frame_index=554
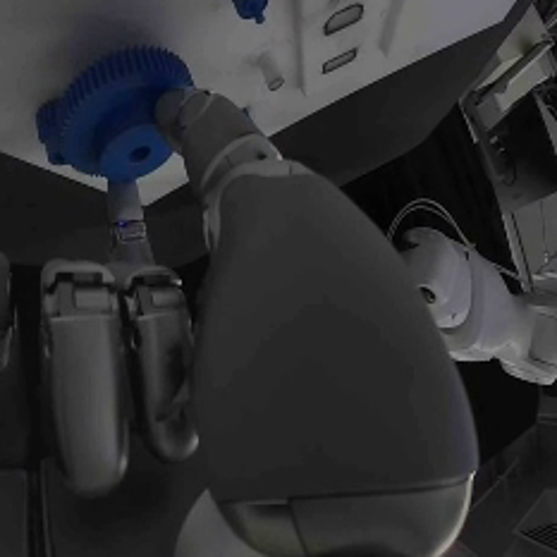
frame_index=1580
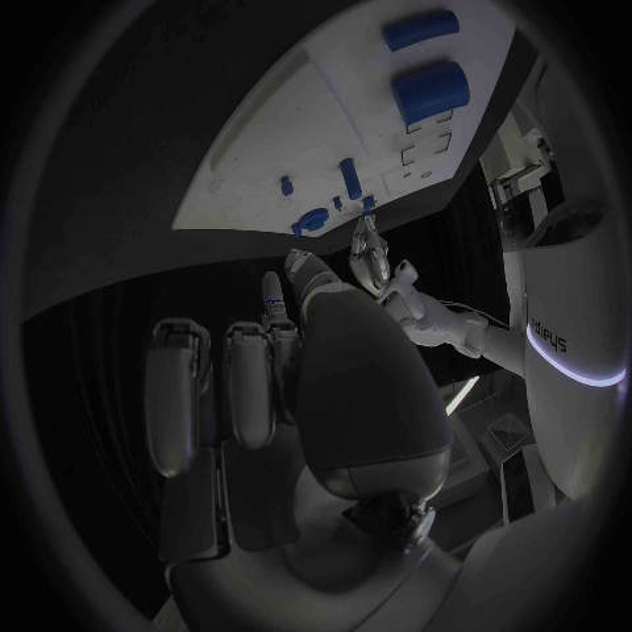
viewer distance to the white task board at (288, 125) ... 10.6 cm
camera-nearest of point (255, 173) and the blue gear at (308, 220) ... point (255, 173)
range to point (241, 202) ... 20.4 cm
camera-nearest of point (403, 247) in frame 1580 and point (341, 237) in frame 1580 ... point (341, 237) in frame 1580
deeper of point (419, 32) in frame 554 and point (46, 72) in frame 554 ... point (419, 32) in frame 554
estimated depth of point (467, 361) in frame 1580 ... 109.2 cm
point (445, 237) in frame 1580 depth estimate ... 109.7 cm
